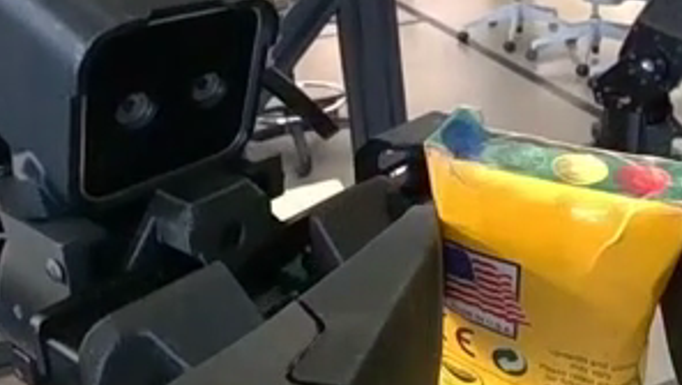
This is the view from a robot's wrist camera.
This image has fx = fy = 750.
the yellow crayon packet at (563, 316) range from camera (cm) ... 9.7
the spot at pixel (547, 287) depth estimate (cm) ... 9.7
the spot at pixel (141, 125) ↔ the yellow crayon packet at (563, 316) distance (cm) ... 10.4
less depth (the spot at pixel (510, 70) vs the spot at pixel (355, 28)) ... spot at pixel (355, 28)
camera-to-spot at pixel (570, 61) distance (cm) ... 359.4
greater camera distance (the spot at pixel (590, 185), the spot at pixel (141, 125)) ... spot at pixel (141, 125)
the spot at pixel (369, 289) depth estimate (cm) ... 8.2
